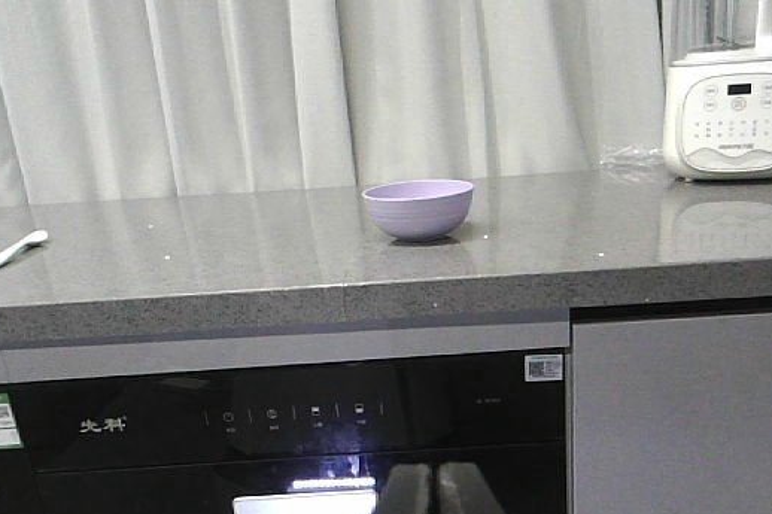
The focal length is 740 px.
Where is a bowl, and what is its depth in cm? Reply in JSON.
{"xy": [425, 209], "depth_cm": 83.2}
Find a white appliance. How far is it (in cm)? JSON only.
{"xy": [742, 55], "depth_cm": 103.3}
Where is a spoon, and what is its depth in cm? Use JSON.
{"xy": [35, 239], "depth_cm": 100.7}
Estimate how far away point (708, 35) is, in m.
1.156
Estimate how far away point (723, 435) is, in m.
0.800
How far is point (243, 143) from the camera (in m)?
1.332
